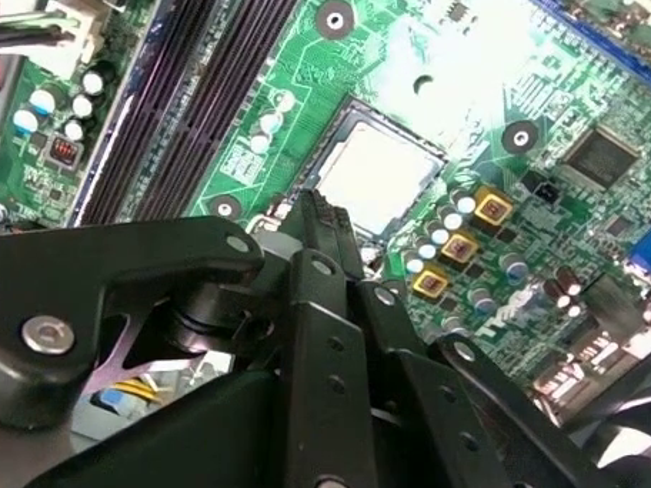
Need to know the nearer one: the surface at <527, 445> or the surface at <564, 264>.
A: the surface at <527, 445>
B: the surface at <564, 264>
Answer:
A
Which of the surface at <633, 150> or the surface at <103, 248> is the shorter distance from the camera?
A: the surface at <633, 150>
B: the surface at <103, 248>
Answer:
B
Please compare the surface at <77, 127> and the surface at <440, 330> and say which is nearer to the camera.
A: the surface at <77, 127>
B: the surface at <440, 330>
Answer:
A
